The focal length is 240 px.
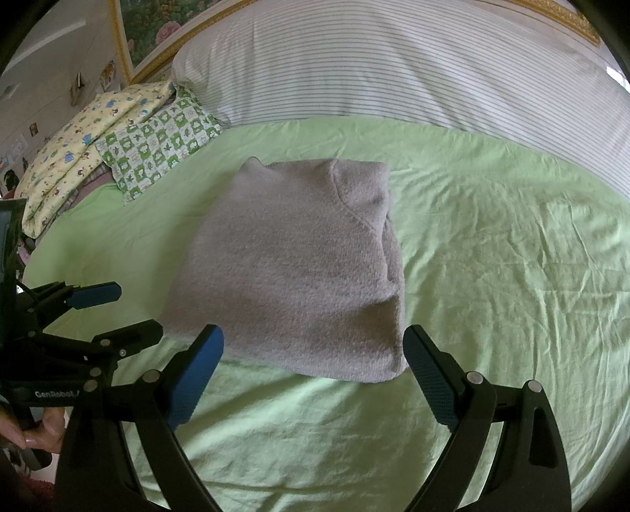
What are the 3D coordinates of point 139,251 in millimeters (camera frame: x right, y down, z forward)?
(-292, -22, 333)

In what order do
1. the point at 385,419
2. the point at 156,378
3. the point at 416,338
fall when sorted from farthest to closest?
the point at 385,419
the point at 416,338
the point at 156,378

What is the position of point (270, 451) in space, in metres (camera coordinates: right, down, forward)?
(-0.034, 0.147, 0.148)

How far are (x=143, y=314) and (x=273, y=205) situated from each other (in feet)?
0.69

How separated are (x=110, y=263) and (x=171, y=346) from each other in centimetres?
25.7

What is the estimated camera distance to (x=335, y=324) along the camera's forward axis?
0.17 metres

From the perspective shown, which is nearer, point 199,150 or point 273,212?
point 273,212

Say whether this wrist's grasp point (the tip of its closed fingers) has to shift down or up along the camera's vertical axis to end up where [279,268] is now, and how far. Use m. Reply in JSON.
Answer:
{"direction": "up", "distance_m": 0.034}

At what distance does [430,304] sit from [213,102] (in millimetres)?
682

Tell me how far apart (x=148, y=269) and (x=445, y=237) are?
0.41m

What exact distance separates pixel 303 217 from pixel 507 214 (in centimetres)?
27.2

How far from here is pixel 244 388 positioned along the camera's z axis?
0.608ft

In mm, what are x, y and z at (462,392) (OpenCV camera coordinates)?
(48, 41, 60)

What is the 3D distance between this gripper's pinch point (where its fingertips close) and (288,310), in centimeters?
5.4

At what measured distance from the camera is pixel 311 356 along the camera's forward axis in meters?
0.16

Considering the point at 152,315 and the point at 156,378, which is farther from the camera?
the point at 152,315

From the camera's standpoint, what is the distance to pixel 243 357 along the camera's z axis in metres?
0.18

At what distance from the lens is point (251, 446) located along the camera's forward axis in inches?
5.95

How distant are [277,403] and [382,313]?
111mm

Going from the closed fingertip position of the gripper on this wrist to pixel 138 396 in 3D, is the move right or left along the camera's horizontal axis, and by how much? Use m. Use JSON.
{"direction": "left", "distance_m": 0.061}

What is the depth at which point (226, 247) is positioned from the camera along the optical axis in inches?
8.69

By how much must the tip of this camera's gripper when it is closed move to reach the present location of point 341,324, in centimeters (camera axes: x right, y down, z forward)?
(1.8, 0.6, 3.9)

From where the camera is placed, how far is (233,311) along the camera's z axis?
0.18 meters

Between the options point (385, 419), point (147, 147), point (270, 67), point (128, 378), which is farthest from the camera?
point (147, 147)

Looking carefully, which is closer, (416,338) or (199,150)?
(416,338)

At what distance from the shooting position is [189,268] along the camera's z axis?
0.706ft

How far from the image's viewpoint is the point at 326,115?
1.490 ft
